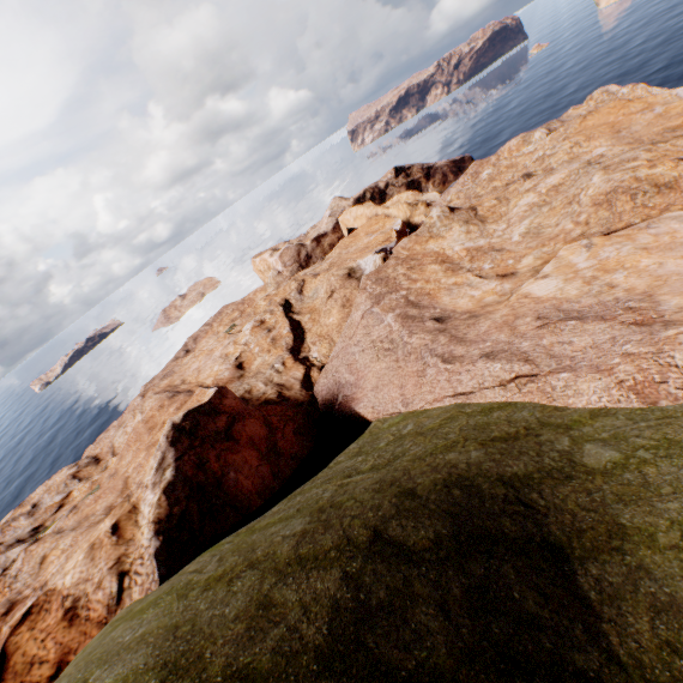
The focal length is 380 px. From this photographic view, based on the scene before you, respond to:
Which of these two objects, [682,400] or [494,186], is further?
[494,186]

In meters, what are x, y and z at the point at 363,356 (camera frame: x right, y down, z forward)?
(1.84, 1.32, 32.07)

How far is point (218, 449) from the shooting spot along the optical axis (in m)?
21.6

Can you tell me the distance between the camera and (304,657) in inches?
281

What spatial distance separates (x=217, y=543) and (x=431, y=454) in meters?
9.54

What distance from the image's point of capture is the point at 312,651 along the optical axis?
7256 millimetres

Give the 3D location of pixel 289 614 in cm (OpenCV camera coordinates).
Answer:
(-115, 601, 822)

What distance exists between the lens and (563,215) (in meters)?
30.0

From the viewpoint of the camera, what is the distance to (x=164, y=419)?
35.7 metres

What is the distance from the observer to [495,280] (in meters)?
29.3

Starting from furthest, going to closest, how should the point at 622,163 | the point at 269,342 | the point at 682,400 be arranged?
1. the point at 269,342
2. the point at 622,163
3. the point at 682,400

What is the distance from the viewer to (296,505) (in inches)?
611

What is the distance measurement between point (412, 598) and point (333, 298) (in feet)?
120

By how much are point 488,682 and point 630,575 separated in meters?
4.79

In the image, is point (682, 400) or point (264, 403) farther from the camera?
point (264, 403)

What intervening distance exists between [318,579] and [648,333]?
1664 cm

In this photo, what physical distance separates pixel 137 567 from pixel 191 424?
8332mm

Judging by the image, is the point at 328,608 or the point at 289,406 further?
the point at 289,406

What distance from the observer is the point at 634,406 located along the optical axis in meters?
15.2

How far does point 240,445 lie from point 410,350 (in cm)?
1302

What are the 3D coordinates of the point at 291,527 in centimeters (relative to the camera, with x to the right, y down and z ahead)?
(-165, 619, 1247)

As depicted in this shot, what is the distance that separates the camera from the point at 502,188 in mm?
43204

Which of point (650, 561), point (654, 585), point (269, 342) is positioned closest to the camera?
point (654, 585)
